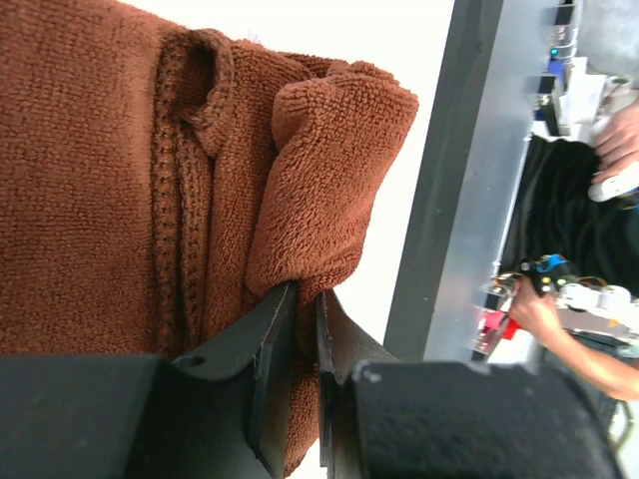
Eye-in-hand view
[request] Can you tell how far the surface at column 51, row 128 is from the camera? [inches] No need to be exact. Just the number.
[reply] 4
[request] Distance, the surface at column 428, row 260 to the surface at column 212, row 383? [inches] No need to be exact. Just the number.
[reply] 14
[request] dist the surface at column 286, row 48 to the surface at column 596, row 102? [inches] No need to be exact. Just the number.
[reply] 37
